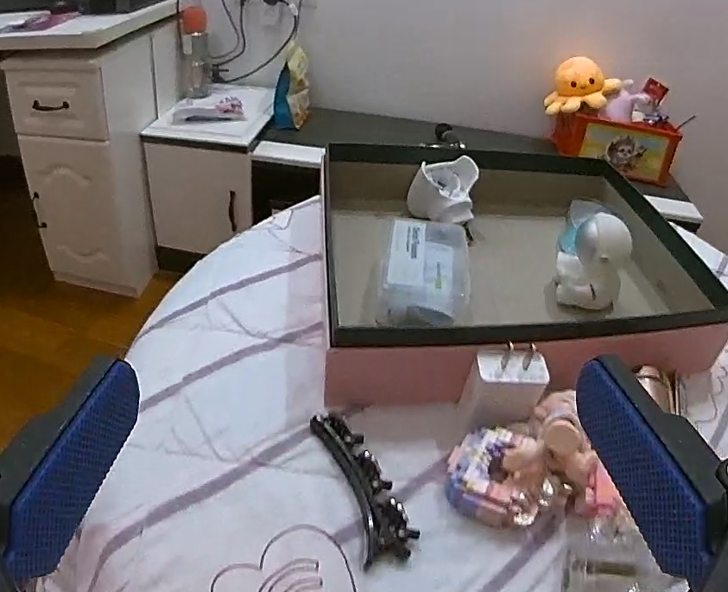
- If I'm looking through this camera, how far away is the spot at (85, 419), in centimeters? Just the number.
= 8.6
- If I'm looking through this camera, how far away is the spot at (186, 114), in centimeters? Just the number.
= 127.3
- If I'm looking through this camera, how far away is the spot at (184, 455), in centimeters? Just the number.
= 25.9
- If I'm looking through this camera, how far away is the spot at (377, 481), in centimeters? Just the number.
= 25.4
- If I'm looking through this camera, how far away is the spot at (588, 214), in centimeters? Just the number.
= 43.0
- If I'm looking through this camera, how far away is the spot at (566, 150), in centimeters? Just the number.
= 130.9
